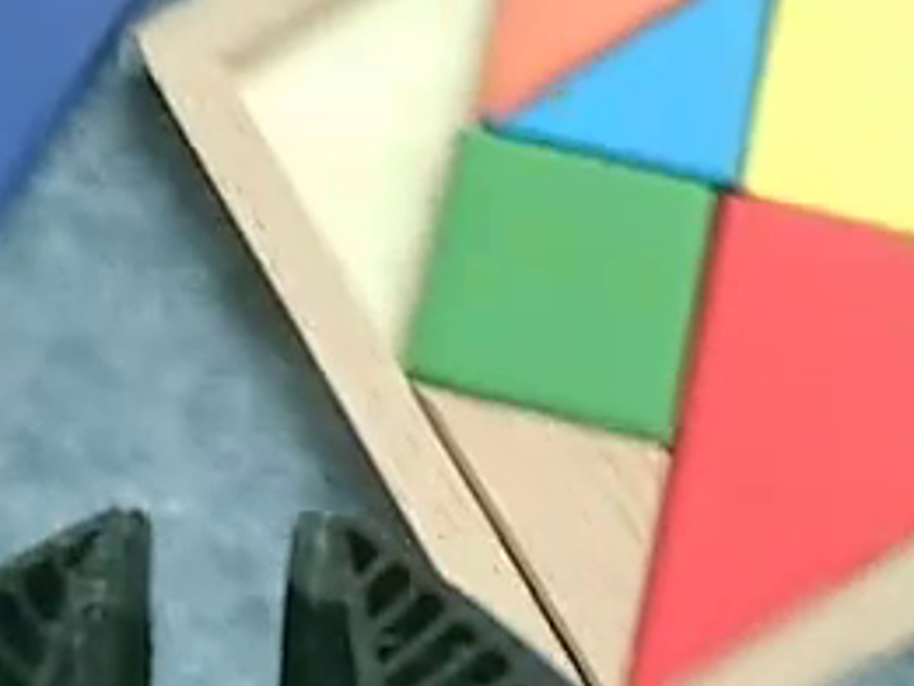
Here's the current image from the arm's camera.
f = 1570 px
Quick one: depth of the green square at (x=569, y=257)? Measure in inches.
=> about 8.4in
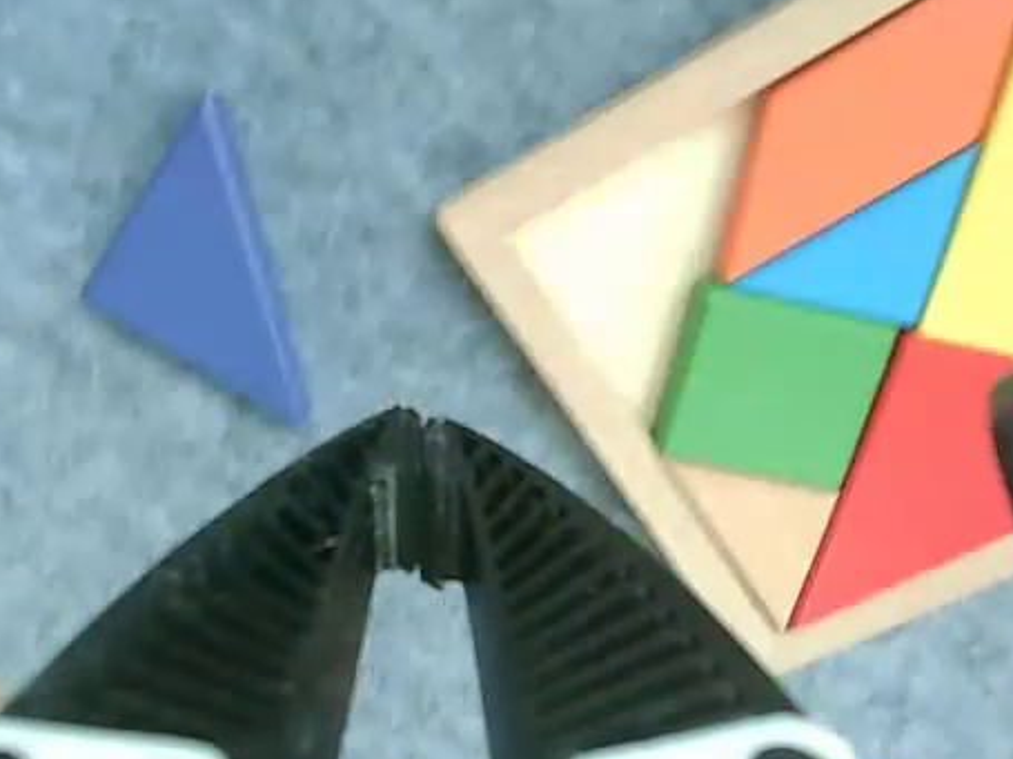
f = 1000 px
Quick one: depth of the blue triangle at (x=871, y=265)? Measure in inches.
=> about 6.8in
